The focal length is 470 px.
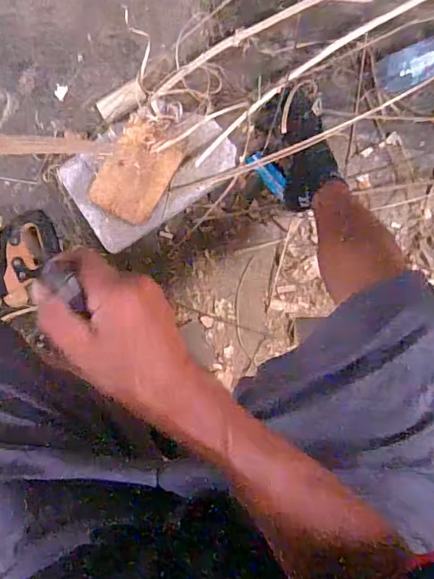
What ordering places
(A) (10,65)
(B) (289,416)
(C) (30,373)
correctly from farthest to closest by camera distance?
1. (A) (10,65)
2. (B) (289,416)
3. (C) (30,373)

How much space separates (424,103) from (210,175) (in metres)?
0.429

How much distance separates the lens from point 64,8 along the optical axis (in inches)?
35.46

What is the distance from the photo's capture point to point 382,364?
1.699ft

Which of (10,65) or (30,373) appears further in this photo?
(10,65)

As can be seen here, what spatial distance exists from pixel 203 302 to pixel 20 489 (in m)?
0.553

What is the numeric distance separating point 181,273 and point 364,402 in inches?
19.64

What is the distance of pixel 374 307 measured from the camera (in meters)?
0.548

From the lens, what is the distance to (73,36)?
2.984ft

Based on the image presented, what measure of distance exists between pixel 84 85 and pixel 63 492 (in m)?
0.782

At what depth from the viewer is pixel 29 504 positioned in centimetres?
45.3

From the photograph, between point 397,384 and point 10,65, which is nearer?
point 397,384

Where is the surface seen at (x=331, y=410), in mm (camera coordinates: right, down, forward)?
(116, 127, 529)

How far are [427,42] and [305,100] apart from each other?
9.28 inches

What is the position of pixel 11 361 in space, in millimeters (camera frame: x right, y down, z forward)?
(-218, 76, 473)

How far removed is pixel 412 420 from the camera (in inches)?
20.26

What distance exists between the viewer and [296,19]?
91.2cm

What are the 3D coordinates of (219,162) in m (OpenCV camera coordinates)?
(-0.002, -0.234, 0.862)

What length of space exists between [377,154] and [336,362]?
1.869 ft

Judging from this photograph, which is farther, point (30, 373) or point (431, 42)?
point (431, 42)

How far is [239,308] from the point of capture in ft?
3.159

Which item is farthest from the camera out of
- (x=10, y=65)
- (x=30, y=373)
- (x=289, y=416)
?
(x=10, y=65)

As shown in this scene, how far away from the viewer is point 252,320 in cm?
96.5
